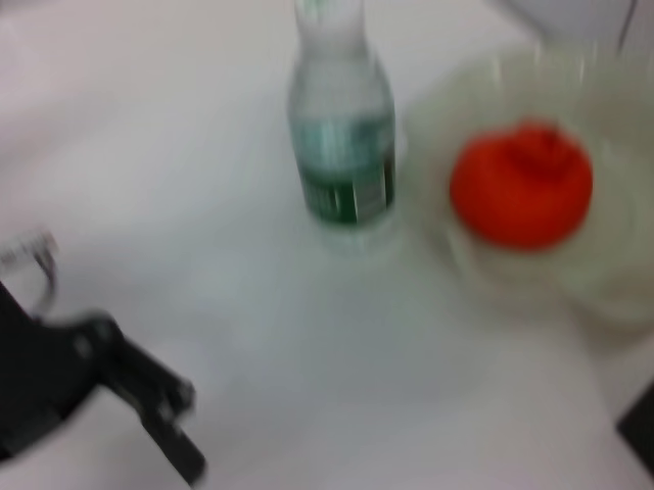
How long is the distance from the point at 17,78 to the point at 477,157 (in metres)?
0.424

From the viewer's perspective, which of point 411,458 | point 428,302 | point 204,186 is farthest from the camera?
point 204,186

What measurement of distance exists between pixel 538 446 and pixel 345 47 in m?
0.225

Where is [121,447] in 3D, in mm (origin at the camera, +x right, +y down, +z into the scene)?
(-118, 112, 347)

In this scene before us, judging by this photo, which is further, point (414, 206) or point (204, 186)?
point (204, 186)

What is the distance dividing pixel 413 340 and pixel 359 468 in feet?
0.266

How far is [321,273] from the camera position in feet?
1.327

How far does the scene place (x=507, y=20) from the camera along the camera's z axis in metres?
0.541

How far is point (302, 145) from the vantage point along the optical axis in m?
0.331

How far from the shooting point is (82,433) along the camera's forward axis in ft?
1.163

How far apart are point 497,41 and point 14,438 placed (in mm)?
467

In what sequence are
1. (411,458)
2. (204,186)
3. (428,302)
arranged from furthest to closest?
(204,186) → (428,302) → (411,458)

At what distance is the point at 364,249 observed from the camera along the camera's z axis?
1.311 feet

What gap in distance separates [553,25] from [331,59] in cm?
27.9

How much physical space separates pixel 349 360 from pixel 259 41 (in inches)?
12.97

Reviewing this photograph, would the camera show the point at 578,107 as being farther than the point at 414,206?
Yes

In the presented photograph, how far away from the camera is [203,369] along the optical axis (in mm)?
371

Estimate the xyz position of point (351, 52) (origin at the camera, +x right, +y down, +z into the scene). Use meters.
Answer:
(0.008, -0.092, 0.295)

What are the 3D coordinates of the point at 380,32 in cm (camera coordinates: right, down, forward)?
(4.2, -19.1, 55.3)

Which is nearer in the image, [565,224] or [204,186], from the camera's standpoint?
[565,224]

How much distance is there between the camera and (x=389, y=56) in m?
0.531

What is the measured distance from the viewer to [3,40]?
23.62 inches

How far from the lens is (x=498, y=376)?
0.352m
